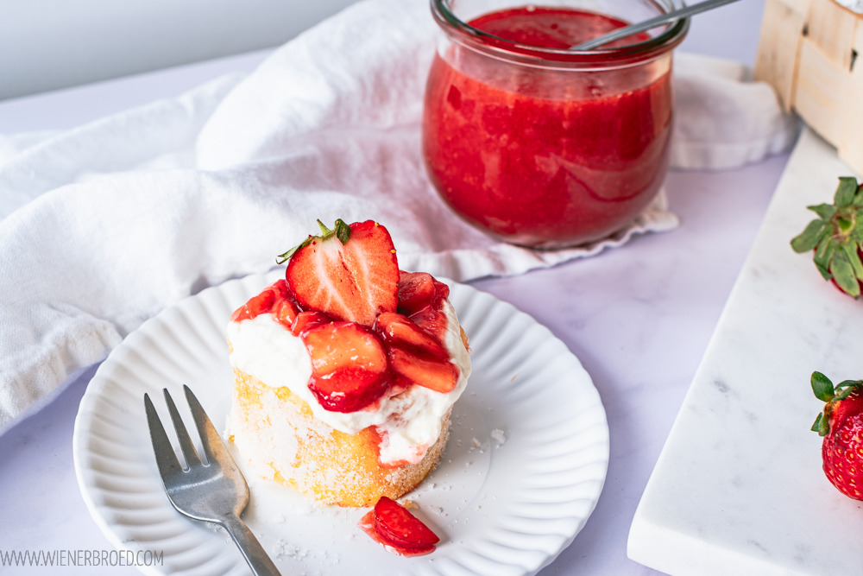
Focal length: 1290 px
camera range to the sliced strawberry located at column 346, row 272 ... 367 millimetres.
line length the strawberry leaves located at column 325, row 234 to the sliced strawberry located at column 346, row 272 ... 13 millimetres.
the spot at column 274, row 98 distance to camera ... 508 millimetres.
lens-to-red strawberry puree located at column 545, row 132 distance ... 441 millimetres.
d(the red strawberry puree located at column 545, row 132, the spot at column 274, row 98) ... 123 millimetres.
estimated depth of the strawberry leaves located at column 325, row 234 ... 370 millimetres.
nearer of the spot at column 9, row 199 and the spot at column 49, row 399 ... The spot at column 49, row 399.
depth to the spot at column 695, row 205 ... 532 millimetres.
